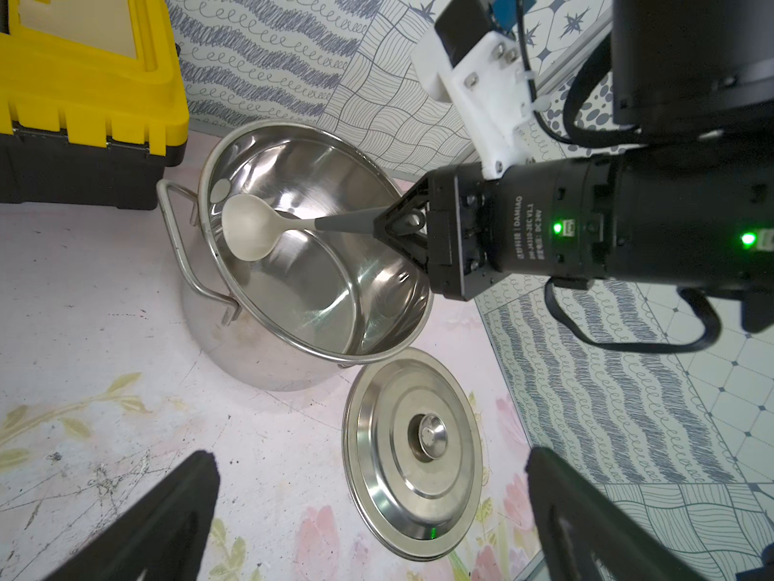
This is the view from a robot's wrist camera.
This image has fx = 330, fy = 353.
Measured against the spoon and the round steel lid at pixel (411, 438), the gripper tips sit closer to the spoon.
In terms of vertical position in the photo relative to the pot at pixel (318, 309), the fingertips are further down.
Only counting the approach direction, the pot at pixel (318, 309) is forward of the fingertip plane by 13.8in.
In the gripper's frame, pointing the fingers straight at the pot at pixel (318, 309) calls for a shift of 3.1in left and 6.4in down.
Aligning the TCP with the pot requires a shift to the left.
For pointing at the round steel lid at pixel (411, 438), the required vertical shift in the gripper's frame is down.
